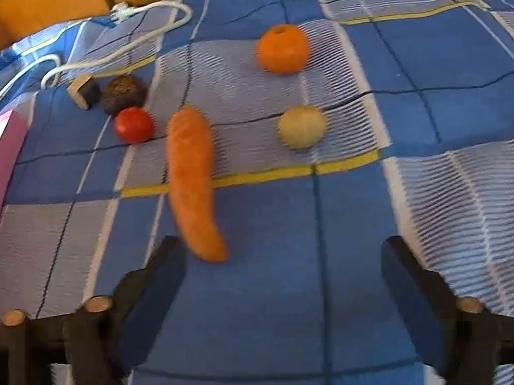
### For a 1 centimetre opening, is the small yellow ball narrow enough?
no

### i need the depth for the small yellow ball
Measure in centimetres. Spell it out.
eighteen centimetres

